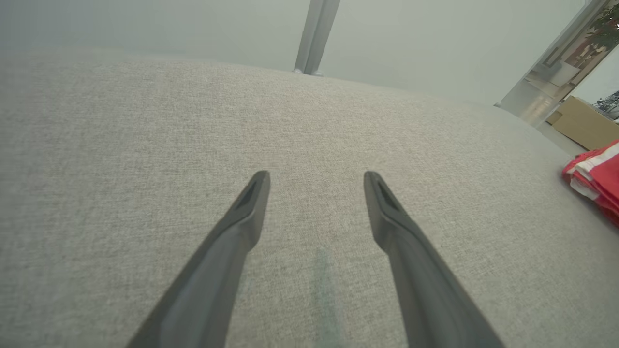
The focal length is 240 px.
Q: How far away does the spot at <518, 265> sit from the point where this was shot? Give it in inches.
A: 7.1 inches.
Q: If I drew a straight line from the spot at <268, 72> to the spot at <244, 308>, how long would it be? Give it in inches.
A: 10.7 inches.
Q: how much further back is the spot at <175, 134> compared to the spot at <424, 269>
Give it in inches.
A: 4.3 inches.
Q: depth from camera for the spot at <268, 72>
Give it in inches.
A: 12.0 inches.
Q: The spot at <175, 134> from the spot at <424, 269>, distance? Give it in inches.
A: 7.0 inches.
